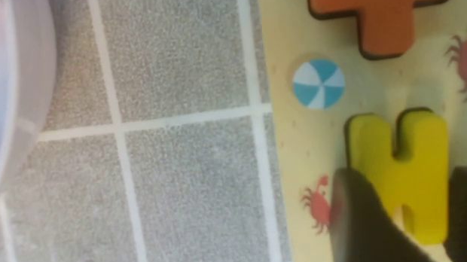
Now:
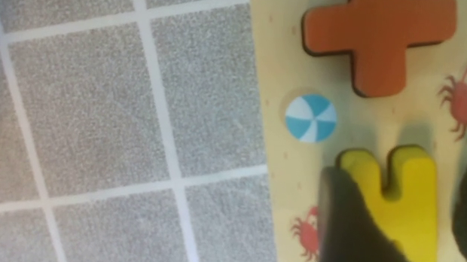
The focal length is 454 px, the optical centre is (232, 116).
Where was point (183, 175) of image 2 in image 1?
[263, 101]
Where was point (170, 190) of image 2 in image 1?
[248, 117]
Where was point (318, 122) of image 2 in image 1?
moved
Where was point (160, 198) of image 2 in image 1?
[237, 126]
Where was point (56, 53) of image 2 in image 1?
out of view
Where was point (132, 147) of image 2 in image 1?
[212, 70]
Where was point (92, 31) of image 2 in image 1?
out of view
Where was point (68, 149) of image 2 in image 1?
[146, 69]
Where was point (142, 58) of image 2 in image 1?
out of view
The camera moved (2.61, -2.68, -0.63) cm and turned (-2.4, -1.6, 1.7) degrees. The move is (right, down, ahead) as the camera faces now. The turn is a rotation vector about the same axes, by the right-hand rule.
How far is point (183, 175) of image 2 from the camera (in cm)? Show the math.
Same point in image 1: (263, 101)
Lens distortion: small
Corrected for the turn = (263, 101) rotated by (2.4, 1.6, -1.7) degrees = (275, 81)
Disparity in y = 81 - 175 = -94 px
Pixels from centre = 81 - 116 = -35 px
Depth = (focal length * move down - pixels from centre * move ahead) / disparity = (454 * (-2.68) - (-35) * (-0.63)) / (-94) = (-1216.72 - 22.05) / (-94) = -1238.77 / (-94) = 13.2 cm
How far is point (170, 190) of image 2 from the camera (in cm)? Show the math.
Same point in image 1: (248, 117)
Lens distortion: small
Corrected for the turn = (248, 117) rotated by (2.4, 1.6, -1.7) degrees = (260, 97)
Disparity in y = 97 - 190 = -93 px
Pixels from centre = 97 - 116 = -19 px
Depth = (focal length * move down - pixels from centre * move ahead) / disparity = (454 * (-2.68) - (-19) * (-0.63)) / (-93) = (-1216.72 - 11.97) / (-93) = -1228.69 / (-93) = 13.2 cm
